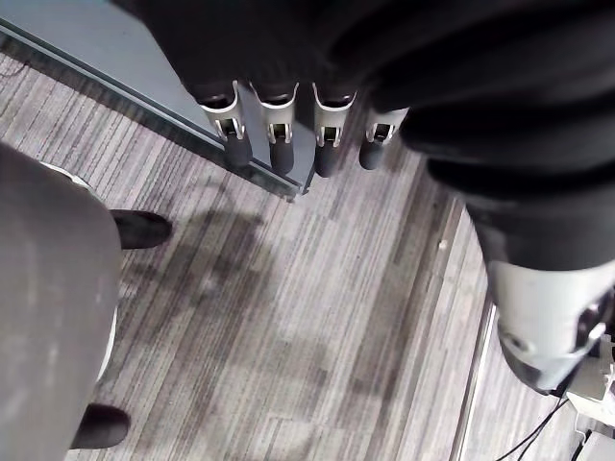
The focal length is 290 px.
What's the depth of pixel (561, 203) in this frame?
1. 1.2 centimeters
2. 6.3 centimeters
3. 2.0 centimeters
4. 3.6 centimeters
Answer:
2. 6.3 centimeters
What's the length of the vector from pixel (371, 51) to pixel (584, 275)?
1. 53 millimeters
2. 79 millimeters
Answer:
2. 79 millimeters
